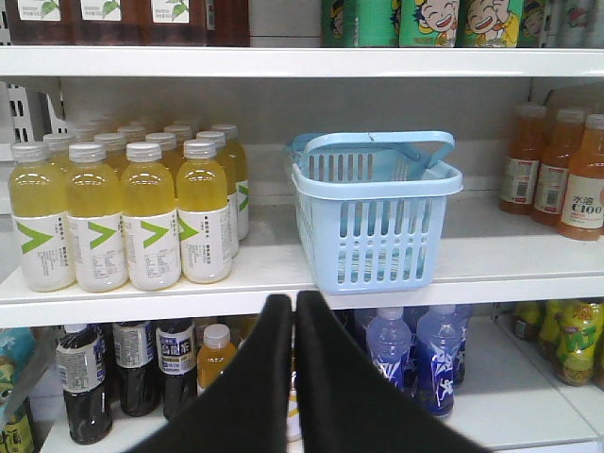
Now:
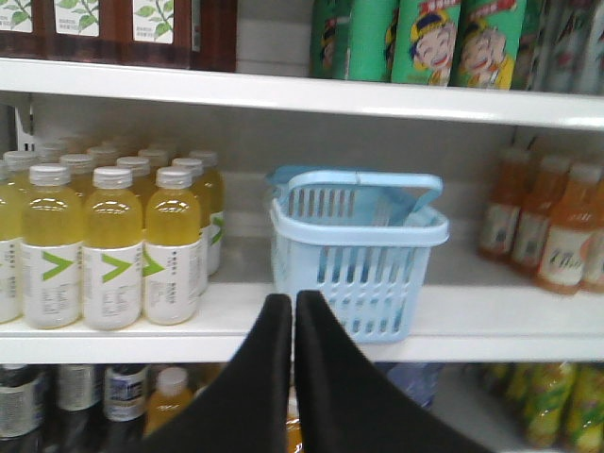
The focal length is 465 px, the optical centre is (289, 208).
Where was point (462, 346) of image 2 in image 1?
[483, 291]
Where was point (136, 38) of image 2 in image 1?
[155, 20]
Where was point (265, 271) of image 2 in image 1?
[292, 233]
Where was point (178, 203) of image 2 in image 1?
[205, 172]
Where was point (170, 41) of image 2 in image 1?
[186, 20]
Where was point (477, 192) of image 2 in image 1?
[496, 146]
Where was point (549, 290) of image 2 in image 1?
[572, 236]
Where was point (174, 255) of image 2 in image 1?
[205, 219]
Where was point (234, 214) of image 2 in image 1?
[258, 183]
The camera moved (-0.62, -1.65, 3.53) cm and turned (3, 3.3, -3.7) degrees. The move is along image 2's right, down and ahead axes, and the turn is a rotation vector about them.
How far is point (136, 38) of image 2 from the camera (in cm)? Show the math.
Same point in image 1: (155, 20)
Lens distortion: small
With the camera's turn undone = (155, 20) rotated by (-3, -3.3, 3.7) degrees = (140, 36)
Parallax in x = 140 - 136 = 4 px, too small to triangulate
Depth by eye ≈ 49.8 cm
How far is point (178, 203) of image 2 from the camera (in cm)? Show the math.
Same point in image 1: (205, 172)
Lens distortion: small
With the camera's turn undone = (205, 172) rotated by (-3, -3.3, 3.7) degrees = (179, 190)
Parallax in y = 190 - 203 = -13 px
Pixels from centre = 190 - 208 = -18 px
Depth = (focal length * move down - pixels from centre * move ahead) / parallax = (465 * (-1.65) - (-18) * 3.53) / (-13) = (-767.25 - (-63.54)) / (-13) = -703.71 / (-13) = 54.1 cm
